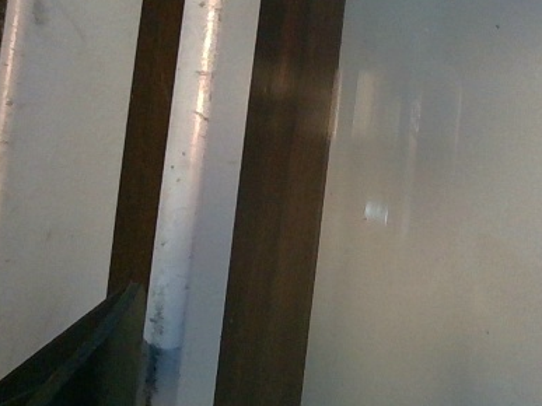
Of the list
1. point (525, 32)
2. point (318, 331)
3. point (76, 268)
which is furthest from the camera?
point (318, 331)

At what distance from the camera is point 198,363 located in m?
0.09

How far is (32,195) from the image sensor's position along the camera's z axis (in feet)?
0.31

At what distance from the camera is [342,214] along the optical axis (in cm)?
26.3

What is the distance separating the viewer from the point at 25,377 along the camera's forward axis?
7.8 centimetres

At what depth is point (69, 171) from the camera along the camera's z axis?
0.331ft

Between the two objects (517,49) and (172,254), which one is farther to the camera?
(517,49)

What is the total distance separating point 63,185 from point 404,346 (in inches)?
7.32

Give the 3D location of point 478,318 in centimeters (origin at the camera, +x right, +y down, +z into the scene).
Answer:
(8.8, 4.9, 23.2)

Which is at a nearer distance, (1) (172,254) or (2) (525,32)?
(1) (172,254)

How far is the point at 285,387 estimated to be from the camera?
0.24 metres

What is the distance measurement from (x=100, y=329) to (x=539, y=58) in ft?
0.70

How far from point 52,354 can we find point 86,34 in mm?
54

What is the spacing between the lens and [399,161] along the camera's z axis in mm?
251

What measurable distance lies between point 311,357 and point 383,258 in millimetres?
59

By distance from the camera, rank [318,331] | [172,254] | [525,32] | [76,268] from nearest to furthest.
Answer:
[172,254] < [76,268] < [525,32] < [318,331]

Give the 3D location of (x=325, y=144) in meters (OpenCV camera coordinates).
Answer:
(0.026, -0.027, 0.261)

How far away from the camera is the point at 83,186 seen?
0.10 m

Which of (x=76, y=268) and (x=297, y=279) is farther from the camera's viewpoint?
(x=297, y=279)

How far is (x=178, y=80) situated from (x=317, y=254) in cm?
18.9

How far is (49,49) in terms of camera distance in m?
0.09

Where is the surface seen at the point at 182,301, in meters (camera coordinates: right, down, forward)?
(-0.013, 0.015, 0.085)

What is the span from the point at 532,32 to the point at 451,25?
3.5 centimetres
